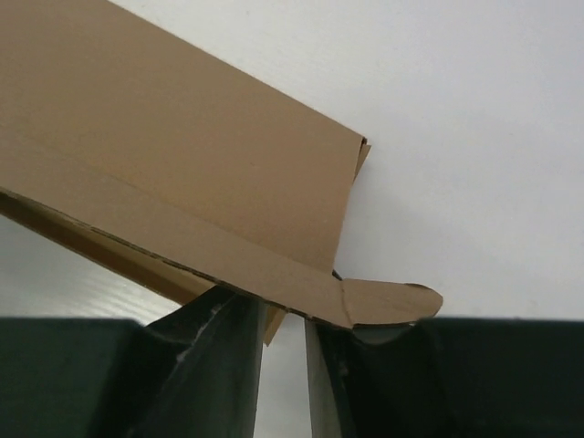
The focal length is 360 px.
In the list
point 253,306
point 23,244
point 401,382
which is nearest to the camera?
point 401,382

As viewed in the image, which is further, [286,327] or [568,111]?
[568,111]

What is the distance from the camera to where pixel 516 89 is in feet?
0.836

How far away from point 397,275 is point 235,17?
204 mm

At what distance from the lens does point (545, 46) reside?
0.259 metres

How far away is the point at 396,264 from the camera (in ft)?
0.778

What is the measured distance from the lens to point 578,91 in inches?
10.20

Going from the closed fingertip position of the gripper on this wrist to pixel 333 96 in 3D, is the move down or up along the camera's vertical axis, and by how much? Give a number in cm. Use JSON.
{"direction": "up", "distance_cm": 10.0}

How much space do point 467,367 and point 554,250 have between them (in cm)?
27.6

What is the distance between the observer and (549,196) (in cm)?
25.1

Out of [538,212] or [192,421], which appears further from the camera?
[538,212]

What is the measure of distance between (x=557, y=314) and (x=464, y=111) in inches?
6.07

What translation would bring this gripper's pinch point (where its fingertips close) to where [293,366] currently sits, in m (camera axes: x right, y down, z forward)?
(0.005, 0.077, 0.077)

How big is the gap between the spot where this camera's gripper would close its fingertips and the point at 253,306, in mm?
51

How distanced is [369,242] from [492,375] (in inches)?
8.25

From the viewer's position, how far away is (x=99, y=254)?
8.68 inches

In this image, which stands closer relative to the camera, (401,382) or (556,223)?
(401,382)

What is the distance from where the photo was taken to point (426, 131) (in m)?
0.246

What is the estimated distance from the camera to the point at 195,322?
0.075 metres

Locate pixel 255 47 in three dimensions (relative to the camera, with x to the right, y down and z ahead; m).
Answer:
(-0.023, -0.113, 0.240)

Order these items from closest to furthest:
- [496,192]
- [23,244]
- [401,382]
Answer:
[401,382] → [23,244] → [496,192]

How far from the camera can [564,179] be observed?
0.253 metres

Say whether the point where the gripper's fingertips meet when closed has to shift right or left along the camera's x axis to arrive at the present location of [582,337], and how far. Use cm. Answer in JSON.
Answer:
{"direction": "right", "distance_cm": 3.0}

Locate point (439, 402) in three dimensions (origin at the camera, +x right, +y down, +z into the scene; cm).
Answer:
(1.2, 1.5, 2.9)

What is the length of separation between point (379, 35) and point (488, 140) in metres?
0.106

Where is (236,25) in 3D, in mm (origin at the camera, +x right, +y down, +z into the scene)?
(-36, -129, 240)

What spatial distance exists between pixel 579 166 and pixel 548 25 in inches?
4.19
